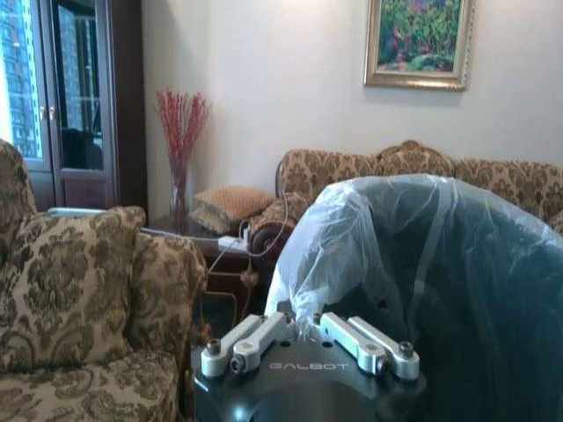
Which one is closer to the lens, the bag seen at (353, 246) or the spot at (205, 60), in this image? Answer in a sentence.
For the bag seen at (353, 246) versus the spot at (205, 60), closer to the camera is the bag seen at (353, 246).
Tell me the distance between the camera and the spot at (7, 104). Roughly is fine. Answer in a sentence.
The spot at (7, 104) appears at a camera distance of 7 ft.
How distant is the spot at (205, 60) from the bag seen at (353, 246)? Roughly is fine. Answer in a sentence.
From the bag seen at (353, 246) to the spot at (205, 60) it is 8 ft.
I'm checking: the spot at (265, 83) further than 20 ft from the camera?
No
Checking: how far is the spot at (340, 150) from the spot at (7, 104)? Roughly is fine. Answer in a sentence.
A straight line from the spot at (340, 150) to the spot at (7, 104) would be 8 ft long.
